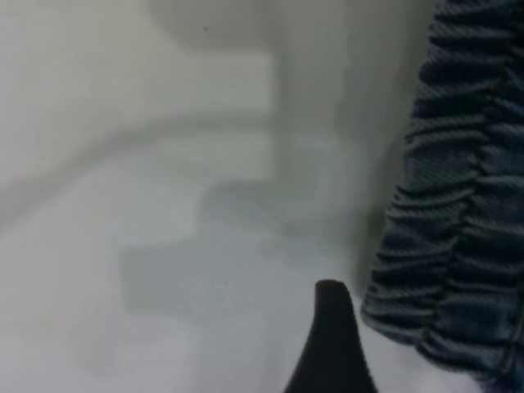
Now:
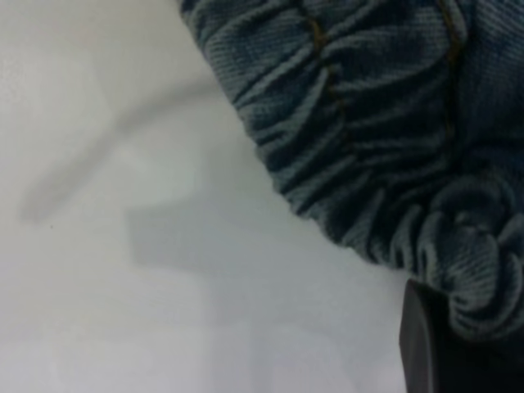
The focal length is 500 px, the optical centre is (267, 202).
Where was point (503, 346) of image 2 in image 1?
on the gripper
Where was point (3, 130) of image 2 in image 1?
out of view
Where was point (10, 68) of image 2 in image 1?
out of view
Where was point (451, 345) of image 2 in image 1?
on the gripper
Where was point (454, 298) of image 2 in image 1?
on the gripper
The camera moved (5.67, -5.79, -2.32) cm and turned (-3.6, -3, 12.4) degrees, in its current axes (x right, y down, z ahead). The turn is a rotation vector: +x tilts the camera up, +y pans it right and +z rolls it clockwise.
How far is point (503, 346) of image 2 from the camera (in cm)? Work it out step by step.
In image 1: it moves with the camera, so can't triangulate
Depth by eye: about 9.7 cm
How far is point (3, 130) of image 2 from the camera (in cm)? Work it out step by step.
In image 1: out of view, so can't triangulate
Depth by eye: about 14.8 cm
